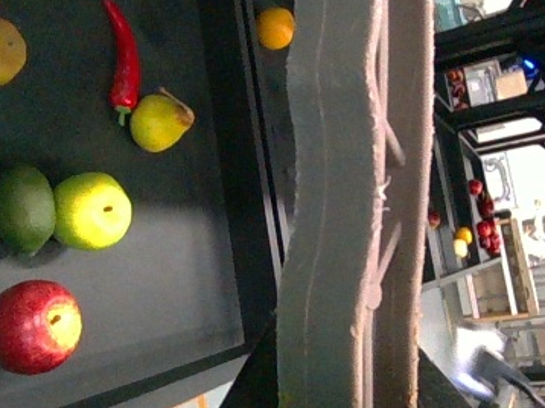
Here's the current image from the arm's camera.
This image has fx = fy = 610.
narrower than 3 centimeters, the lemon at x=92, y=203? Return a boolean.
false
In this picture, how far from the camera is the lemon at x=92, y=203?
59.1 centimeters
